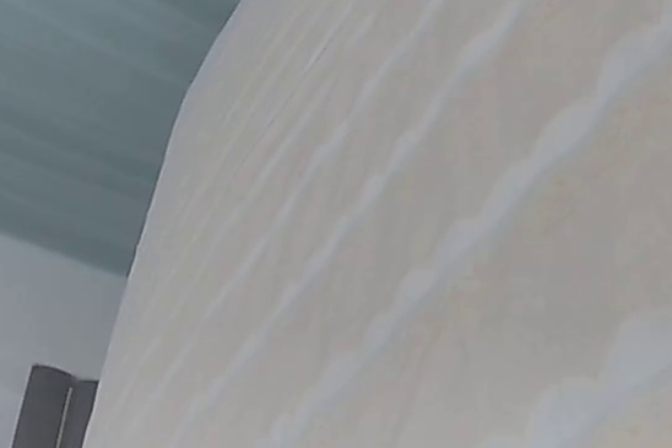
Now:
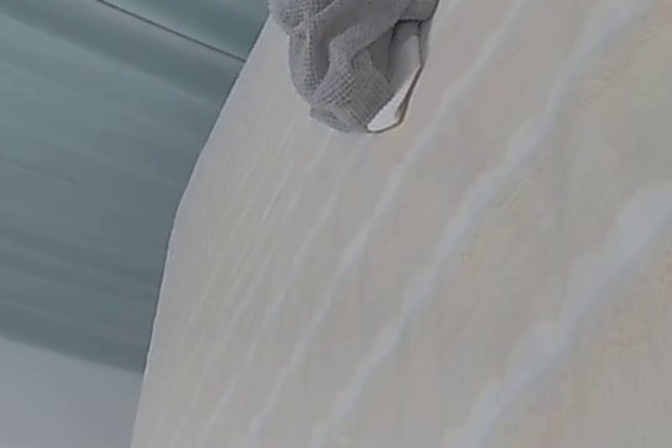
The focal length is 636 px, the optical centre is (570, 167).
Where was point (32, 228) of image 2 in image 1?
[27, 113]
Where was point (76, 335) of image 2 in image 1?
[62, 231]
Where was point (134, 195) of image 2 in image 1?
[138, 86]
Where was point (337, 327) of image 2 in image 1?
[453, 139]
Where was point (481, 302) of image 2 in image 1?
out of view
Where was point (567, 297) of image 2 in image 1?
out of view
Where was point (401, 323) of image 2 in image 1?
[600, 101]
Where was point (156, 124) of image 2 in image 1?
[170, 11]
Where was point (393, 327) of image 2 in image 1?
[579, 111]
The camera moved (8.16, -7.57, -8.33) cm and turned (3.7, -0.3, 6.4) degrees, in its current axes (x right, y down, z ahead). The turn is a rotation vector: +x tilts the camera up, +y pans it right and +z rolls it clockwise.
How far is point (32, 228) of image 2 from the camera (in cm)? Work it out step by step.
Match in image 1: (27, 113)
Lens distortion: too large to triangulate
Depth ≈ 170.9 cm
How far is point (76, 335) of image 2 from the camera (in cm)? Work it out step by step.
Match in image 1: (62, 231)
Lens distortion: too large to triangulate
Depth ≈ 206.4 cm
